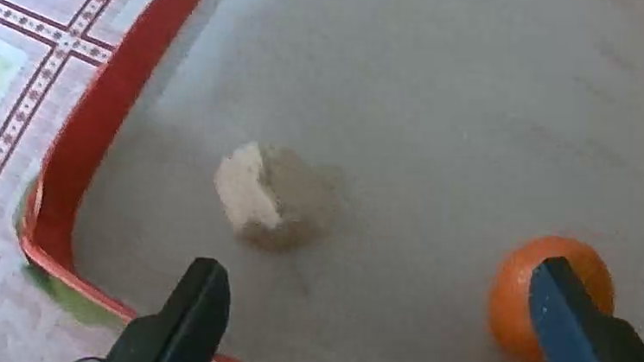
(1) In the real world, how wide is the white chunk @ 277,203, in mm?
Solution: ~27 mm.
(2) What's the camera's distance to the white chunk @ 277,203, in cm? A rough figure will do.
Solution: ~13 cm.
